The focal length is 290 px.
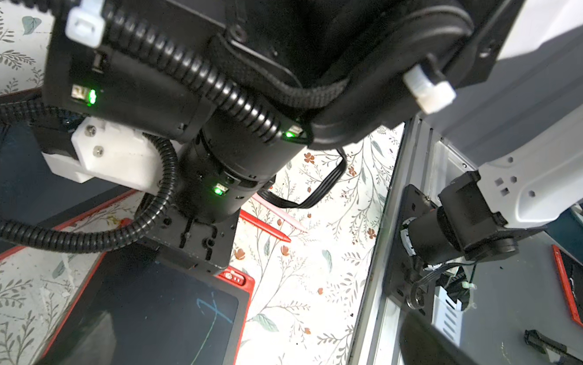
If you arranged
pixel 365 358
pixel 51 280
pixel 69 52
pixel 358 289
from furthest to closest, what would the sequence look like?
pixel 358 289
pixel 365 358
pixel 51 280
pixel 69 52

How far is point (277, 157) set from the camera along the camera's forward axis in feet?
0.450

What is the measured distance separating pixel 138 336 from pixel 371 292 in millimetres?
267

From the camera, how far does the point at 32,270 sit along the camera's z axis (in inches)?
8.45

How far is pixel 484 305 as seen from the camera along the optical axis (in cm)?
48.8

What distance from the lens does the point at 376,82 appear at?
0.091 meters

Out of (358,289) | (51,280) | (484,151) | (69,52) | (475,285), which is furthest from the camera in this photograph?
(484,151)

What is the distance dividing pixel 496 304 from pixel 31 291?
0.588 metres

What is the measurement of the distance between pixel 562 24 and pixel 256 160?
11.1 cm

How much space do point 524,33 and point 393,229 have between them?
38.8 centimetres

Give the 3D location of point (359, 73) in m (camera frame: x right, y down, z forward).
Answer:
(0.020, -0.031, 0.090)

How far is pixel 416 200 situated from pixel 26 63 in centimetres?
55.4

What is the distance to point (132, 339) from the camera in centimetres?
23.1

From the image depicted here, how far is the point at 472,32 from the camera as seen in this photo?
0.086 meters

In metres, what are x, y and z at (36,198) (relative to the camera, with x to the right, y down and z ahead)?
(-0.223, 0.013, 0.232)

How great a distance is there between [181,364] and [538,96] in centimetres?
67.4

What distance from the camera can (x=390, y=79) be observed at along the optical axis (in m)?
0.092

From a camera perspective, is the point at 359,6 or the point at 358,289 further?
the point at 358,289

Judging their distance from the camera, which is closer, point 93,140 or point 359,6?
point 359,6

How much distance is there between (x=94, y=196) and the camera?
0.257 m

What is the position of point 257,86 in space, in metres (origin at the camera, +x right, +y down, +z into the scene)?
(-0.012, -0.031, 0.098)

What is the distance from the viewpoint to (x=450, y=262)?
43.1 centimetres

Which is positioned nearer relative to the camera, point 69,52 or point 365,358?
point 69,52
